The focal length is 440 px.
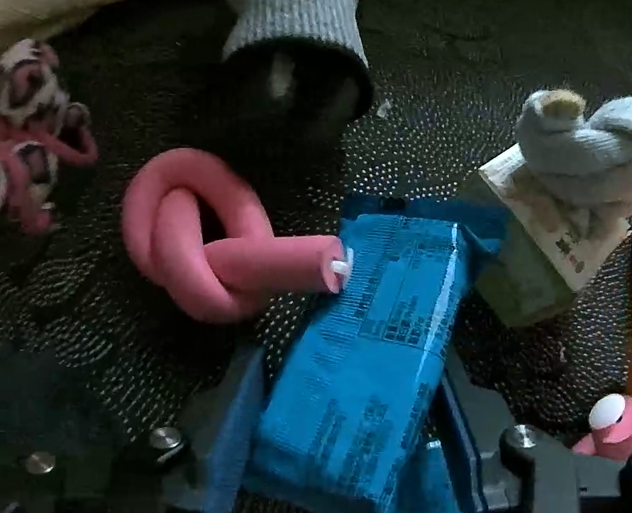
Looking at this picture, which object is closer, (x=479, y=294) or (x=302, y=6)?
(x=302, y=6)

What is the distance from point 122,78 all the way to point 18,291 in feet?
0.335

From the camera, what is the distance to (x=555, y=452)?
0.227ft

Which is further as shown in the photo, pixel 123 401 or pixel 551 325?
pixel 551 325

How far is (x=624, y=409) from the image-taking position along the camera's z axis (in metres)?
0.099

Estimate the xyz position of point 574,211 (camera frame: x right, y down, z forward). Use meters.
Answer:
(0.079, -0.013, 0.117)

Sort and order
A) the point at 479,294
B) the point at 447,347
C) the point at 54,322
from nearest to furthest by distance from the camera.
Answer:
the point at 447,347
the point at 54,322
the point at 479,294

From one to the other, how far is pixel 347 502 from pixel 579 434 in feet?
0.364

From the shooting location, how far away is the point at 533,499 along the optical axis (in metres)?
0.059

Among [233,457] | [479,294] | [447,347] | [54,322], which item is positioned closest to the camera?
[233,457]

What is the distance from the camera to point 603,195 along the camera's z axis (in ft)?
0.334

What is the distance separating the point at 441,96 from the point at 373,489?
0.170 metres

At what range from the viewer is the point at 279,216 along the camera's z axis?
0.158 meters

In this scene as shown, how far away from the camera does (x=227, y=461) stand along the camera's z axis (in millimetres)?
81

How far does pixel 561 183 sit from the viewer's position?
0.359 feet

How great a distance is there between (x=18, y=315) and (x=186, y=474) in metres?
0.104

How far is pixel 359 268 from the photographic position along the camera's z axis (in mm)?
123

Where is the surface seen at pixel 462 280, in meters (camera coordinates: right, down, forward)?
(0.040, 0.007, 0.115)

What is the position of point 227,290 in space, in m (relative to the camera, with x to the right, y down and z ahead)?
(-0.026, 0.010, 0.124)

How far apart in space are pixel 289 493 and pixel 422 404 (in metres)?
0.041

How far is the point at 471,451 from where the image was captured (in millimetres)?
76

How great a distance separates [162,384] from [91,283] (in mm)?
44
